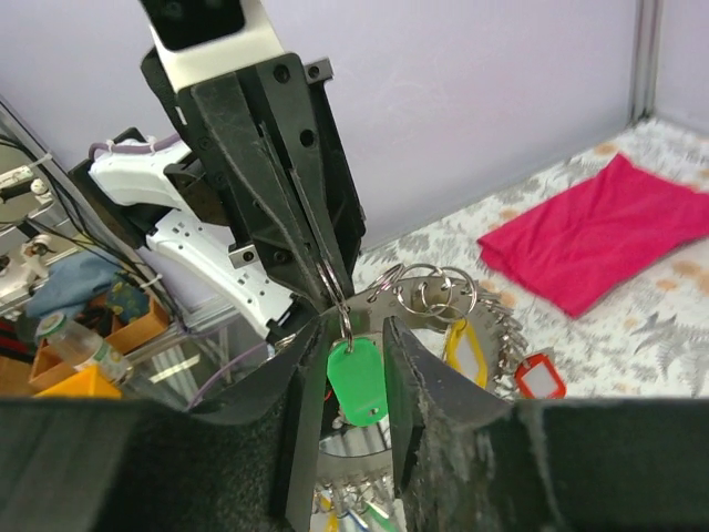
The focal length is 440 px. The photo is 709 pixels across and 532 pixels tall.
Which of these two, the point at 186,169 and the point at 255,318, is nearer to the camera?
the point at 186,169

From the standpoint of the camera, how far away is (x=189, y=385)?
0.735 m

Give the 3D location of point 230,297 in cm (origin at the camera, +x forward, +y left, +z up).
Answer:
(53.8, 15.8, -3.3)

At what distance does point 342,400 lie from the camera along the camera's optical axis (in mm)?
174

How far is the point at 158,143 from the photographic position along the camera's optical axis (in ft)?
1.301

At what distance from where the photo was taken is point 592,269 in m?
0.597

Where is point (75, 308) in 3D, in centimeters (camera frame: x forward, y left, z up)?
(91.6, 60.3, -8.0)

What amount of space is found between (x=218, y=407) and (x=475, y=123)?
32.82 inches

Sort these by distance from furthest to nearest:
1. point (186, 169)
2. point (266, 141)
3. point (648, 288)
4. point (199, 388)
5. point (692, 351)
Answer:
point (199, 388)
point (648, 288)
point (692, 351)
point (186, 169)
point (266, 141)

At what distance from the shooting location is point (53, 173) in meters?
0.645

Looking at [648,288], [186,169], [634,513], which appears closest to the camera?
[634,513]

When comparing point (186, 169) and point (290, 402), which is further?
point (186, 169)

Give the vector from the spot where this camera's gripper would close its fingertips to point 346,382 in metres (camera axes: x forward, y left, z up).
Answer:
(0.023, 0.004, -0.026)

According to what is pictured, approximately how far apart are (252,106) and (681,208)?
2.215ft

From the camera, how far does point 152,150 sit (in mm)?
406

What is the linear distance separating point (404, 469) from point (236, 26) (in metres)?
0.204

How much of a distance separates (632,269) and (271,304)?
19.04 inches

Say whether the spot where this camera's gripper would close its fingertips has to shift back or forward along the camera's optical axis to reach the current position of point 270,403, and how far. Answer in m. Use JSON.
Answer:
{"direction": "back", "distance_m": 0.073}

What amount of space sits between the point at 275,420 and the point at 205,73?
195mm

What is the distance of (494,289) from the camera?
660mm

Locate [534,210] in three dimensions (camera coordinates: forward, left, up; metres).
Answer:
(0.732, -0.298, 0.103)

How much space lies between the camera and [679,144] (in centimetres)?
75.2

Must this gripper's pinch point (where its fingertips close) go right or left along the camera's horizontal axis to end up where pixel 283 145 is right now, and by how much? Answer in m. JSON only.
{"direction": "left", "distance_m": 0.033}

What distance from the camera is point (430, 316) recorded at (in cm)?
17.9

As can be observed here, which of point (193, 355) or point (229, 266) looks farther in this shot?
point (193, 355)

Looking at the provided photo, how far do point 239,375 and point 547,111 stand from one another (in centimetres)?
75.2

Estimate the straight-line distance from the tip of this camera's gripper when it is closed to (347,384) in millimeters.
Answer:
35
